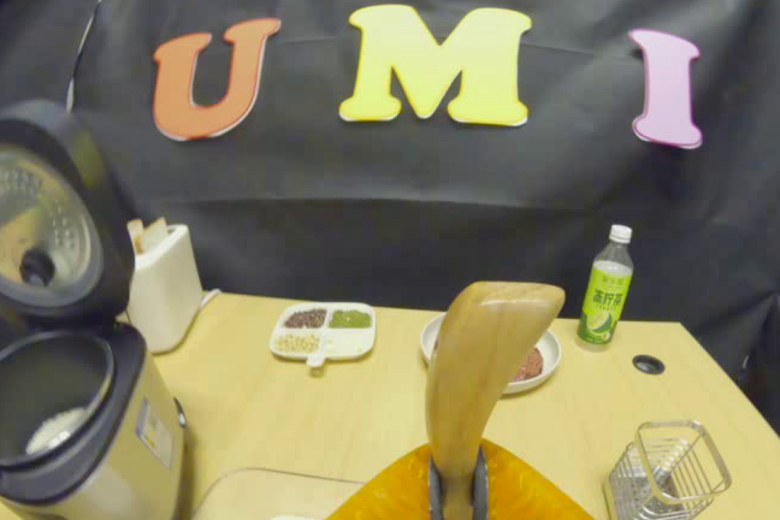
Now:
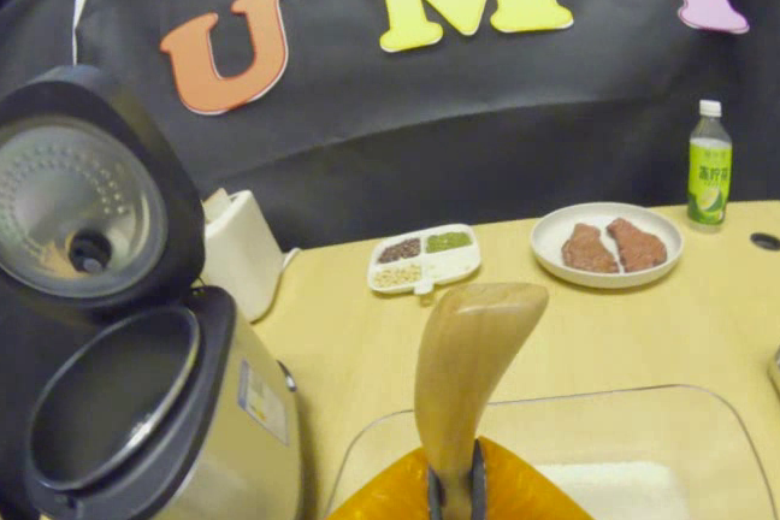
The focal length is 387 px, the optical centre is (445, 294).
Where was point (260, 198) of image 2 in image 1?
[195, 234]
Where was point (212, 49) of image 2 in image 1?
[194, 73]
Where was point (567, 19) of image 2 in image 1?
[521, 117]
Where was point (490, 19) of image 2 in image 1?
[448, 105]
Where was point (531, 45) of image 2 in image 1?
[478, 138]
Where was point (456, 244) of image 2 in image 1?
[356, 324]
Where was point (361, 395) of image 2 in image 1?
[235, 444]
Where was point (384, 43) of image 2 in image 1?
[343, 110]
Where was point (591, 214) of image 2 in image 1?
hidden
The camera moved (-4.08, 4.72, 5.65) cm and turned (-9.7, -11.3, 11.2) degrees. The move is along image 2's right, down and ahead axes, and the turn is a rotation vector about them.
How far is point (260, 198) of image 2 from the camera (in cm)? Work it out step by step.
Same point in image 1: (195, 234)
Lens distortion: too large to triangulate
Depth ≈ 72.6 cm
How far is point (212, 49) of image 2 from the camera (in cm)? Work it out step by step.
Same point in image 1: (194, 73)
Lens distortion: too large to triangulate
Depth ≈ 50.6 cm
